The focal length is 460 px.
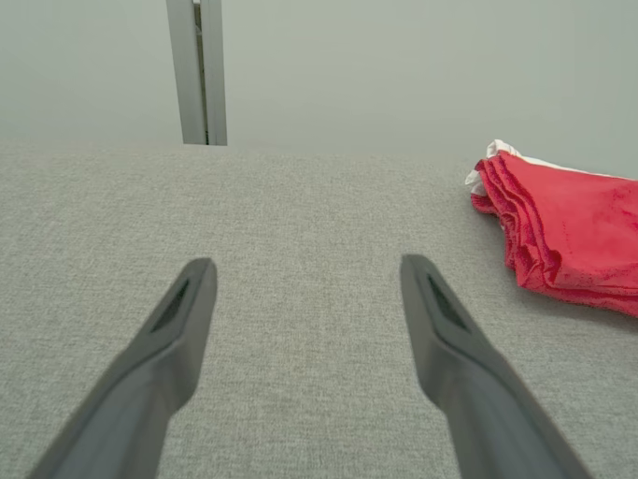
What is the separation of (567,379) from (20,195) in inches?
15.00

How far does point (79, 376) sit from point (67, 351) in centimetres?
1.8

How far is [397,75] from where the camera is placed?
71.7 centimetres

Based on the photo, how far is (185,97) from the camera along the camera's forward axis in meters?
0.736

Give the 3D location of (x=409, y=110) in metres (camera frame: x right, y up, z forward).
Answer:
(0.145, 0.205, 0.748)

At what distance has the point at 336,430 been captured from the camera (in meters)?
0.205

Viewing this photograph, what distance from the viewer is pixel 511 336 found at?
26.1 centimetres

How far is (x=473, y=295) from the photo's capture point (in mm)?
286

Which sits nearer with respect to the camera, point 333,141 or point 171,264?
point 171,264

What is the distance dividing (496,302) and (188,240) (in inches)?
7.75

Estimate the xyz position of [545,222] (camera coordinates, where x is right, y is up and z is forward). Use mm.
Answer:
(133, 10, 279)

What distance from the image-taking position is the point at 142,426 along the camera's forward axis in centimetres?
6.9

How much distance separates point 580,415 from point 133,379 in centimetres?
22.5

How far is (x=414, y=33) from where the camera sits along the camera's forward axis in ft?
2.241

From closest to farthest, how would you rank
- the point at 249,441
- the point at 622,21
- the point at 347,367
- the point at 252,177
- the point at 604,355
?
the point at 249,441, the point at 347,367, the point at 604,355, the point at 252,177, the point at 622,21

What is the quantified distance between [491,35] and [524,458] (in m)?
0.740

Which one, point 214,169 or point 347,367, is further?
point 214,169

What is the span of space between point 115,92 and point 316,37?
33.3 cm

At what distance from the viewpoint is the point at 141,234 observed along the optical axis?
30.4cm

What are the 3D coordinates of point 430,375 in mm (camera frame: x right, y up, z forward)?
(20, -25, 87)

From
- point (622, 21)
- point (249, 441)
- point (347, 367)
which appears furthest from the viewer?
point (622, 21)

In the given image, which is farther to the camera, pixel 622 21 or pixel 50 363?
pixel 622 21

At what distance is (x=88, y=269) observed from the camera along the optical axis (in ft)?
0.887
